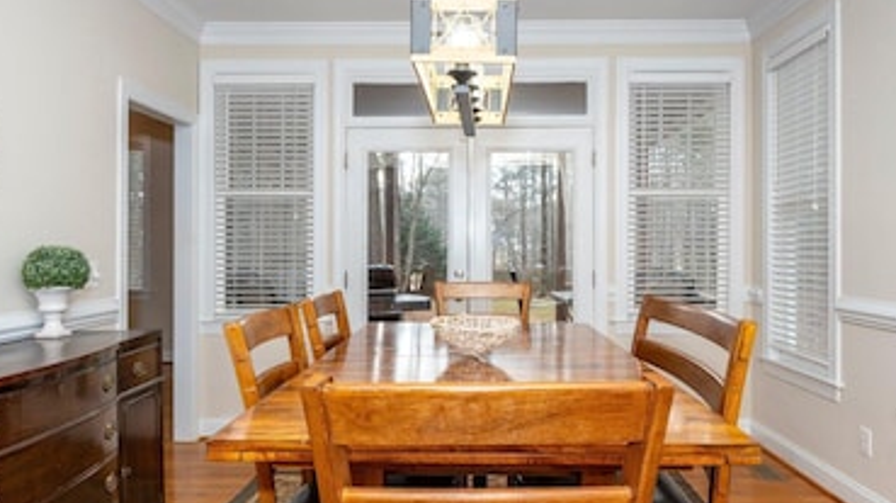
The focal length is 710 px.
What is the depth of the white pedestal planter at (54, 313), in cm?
259.8
